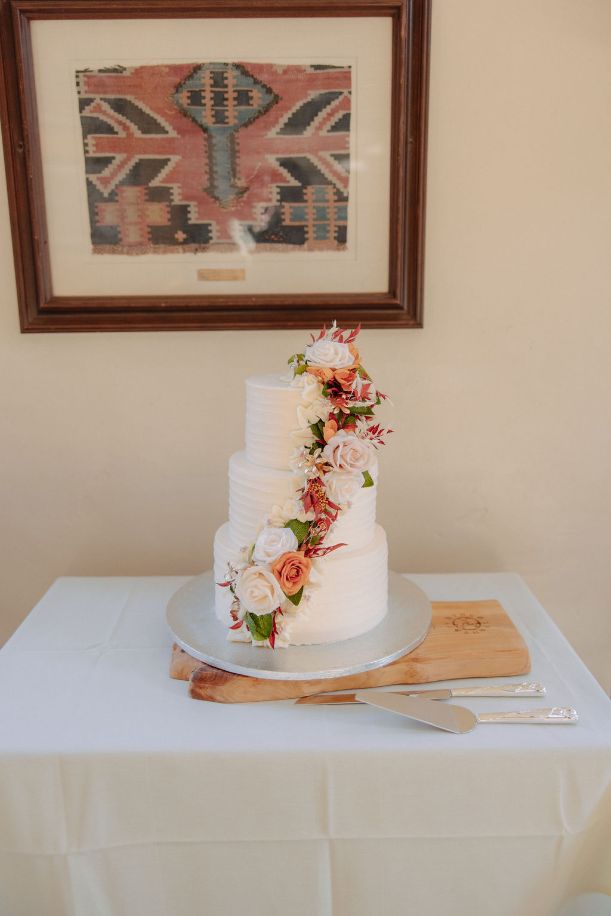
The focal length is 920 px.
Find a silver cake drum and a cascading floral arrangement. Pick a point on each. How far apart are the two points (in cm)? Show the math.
Silver cake drum: pixel (299, 659), depth ≈ 106.1 cm
Cascading floral arrangement: pixel (318, 489), depth ≈ 103.9 cm
Difference in the image plane ≈ 19.7 cm
Depth difference = 106.1 − 103.9 = 2.2 cm
Distance = √(difference in the image plane² + depth difference²) = √(19.7² + 2.2²) = 19.8 cm
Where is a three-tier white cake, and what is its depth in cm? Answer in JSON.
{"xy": [305, 509], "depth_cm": 103.9}
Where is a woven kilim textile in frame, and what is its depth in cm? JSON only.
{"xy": [216, 156], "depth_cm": 131.1}
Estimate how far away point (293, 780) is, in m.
0.97
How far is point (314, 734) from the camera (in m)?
0.99
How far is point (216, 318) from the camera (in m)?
1.36
